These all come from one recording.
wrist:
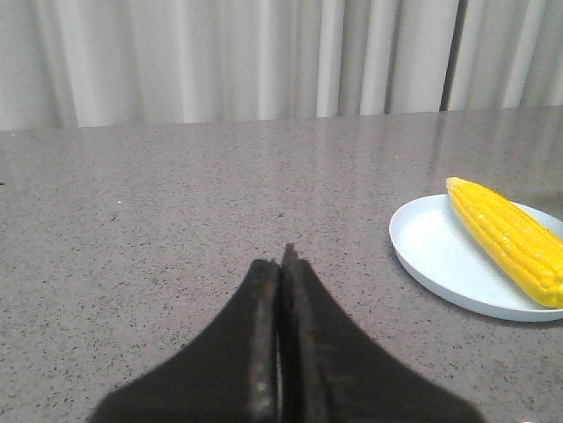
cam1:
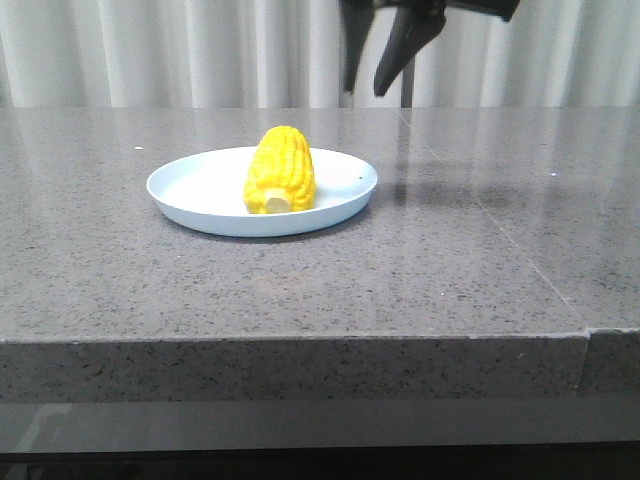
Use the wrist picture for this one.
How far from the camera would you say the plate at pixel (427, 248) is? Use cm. about 41.8 centimeters
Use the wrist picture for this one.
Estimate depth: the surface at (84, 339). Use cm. about 31.7 centimeters
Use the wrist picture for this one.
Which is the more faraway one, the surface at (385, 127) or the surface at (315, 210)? the surface at (385, 127)
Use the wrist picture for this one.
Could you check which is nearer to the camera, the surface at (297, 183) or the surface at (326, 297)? the surface at (326, 297)
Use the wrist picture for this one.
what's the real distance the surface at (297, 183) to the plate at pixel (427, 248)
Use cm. about 18.9 centimeters
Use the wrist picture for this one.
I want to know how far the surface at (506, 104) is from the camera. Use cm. about 85.5 centimeters
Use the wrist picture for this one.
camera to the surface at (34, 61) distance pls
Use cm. about 69.5 centimeters
